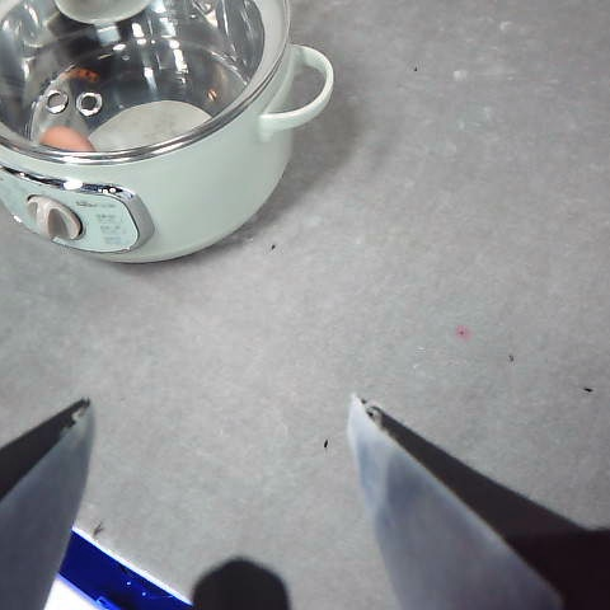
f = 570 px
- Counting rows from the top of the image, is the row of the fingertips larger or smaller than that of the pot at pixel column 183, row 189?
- Larger.
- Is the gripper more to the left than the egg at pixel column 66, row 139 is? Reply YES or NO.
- NO.
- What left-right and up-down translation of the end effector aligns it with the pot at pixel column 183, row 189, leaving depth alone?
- 3.2 cm left, then 0.5 cm up.
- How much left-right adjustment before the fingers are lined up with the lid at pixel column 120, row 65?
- 9.4 cm left.
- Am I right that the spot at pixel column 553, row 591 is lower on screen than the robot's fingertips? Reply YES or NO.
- YES.
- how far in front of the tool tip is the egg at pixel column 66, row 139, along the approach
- About 33.0 cm.
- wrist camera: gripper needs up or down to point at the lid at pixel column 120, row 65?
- Up.
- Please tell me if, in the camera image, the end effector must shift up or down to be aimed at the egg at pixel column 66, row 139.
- Up.
